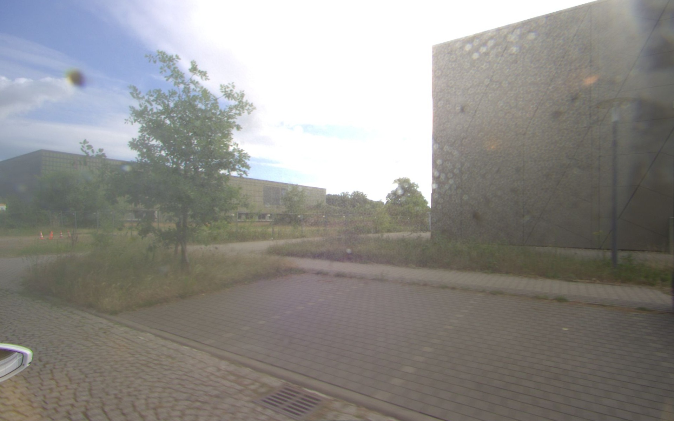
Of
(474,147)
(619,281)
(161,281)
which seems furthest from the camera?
(474,147)

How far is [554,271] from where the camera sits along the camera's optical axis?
8.65 meters

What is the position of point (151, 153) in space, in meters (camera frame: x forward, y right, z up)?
(7.60, -4.11, 1.34)

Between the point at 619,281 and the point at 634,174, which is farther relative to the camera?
the point at 634,174

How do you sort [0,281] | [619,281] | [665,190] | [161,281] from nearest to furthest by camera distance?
[161,281] → [619,281] → [0,281] → [665,190]

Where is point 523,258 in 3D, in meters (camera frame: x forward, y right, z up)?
(9.45, 5.09, -1.09)

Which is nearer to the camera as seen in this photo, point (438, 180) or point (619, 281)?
point (619, 281)

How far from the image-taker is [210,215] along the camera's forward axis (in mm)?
8787

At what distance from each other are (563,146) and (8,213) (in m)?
45.1

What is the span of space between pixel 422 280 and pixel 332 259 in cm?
439

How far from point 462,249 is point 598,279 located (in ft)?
11.3

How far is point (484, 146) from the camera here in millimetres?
16543

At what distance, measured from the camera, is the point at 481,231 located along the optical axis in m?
16.5

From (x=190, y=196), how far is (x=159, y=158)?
1050 mm

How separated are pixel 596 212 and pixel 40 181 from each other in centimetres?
5314

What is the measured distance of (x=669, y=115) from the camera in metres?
13.0

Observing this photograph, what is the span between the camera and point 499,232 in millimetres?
16101

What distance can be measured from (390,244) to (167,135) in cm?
837

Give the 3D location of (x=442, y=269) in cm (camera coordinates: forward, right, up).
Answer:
(998, 304, -147)

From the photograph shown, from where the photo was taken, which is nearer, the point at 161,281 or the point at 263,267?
the point at 161,281

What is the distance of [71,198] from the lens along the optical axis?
36241 mm

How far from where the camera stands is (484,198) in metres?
16.5

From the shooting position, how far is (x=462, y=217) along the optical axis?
17034 millimetres
